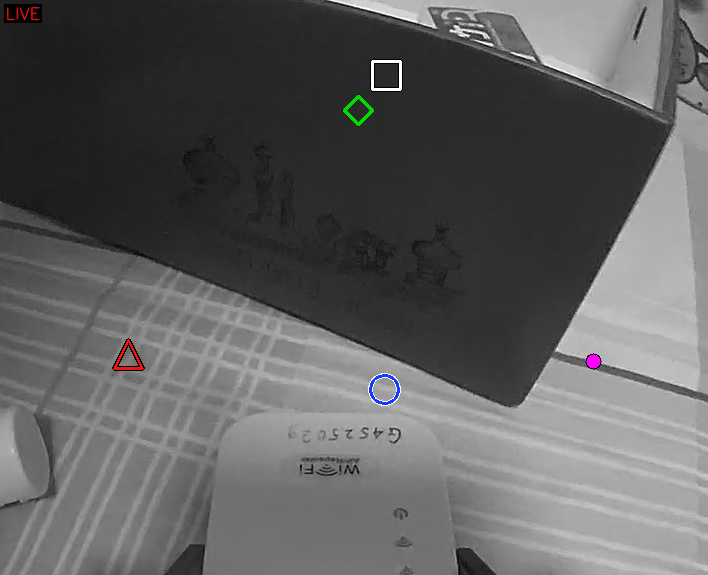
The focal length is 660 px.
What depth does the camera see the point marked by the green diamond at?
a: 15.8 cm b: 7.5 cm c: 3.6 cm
a

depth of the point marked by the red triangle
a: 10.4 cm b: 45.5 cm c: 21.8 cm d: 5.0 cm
c

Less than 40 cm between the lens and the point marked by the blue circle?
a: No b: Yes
b

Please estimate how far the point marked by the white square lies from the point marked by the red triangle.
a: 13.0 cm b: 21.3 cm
a

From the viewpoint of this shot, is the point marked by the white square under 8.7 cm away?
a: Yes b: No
b

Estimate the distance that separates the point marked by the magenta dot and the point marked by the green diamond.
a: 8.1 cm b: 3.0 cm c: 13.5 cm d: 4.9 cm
c

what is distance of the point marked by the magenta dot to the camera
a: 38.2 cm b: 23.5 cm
b

